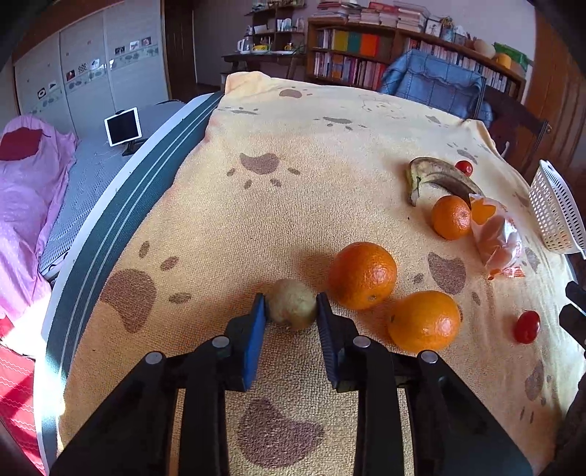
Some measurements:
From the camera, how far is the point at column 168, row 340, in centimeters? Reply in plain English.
The point at column 168, row 340 sits 10.4 centimeters from the camera.

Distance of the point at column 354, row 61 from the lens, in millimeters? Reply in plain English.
The point at column 354, row 61 has a depth from the camera of 1221 millimeters.

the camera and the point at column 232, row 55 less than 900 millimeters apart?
No.

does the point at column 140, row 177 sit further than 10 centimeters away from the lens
Yes.

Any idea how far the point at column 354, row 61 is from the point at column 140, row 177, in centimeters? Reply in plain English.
The vector from the point at column 354, row 61 to the point at column 140, row 177 has a length of 173.1 centimeters.

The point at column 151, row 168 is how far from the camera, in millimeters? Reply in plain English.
From the lens, the point at column 151, row 168 is about 224 millimeters away.

